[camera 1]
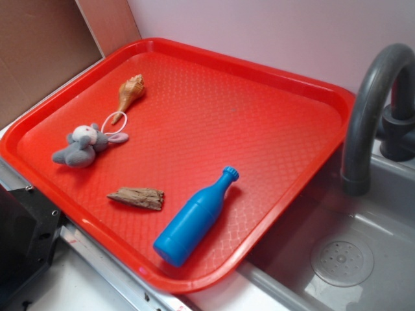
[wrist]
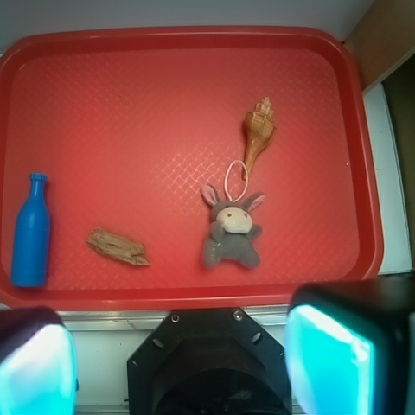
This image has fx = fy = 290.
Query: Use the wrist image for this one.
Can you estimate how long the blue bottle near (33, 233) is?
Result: roughly 114 mm
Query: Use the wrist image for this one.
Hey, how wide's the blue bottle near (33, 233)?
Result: roughly 32 mm
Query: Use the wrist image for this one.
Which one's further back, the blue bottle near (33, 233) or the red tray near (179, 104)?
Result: the red tray
